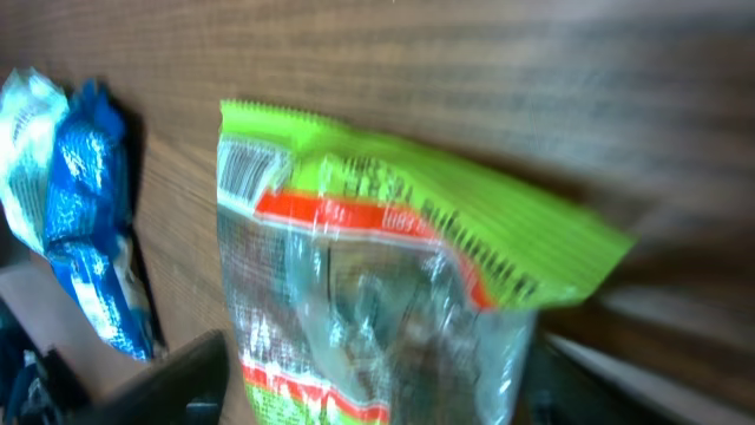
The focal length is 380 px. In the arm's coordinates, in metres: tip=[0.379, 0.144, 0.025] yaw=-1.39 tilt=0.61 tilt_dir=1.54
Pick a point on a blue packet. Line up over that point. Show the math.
Blue packet: at (87, 220)
Going straight down, the gripper lands at: (400, 325)
Gap right in the picture ≈ -0.208 m
Gap up in the picture ≈ -0.011 m (measured in the arm's xy plane; from this camera angle, the point appears above the landing spot)
Picture right, in the arm's axes = (cos(yaw), sin(yaw)) = (cos(-1.39), sin(-1.39)) = (0.180, -0.984)
Picture up, in the arm's axes = (-sin(yaw), cos(yaw)) = (0.984, 0.180)
Move = gap right * picture right + gap up * picture up = -0.208 * (0.180, -0.984) + (-0.011) * (0.984, 0.180) = (-0.048, 0.203) m
New position = tip + move = (0.379, 0.144) + (-0.048, 0.203) = (0.331, 0.347) m
Length of the move = sqrt((-0.048)^2 + 0.203^2) = 0.209 m
Lined up before moving (within 0.02 m)? 0.209 >= 0.02, so no
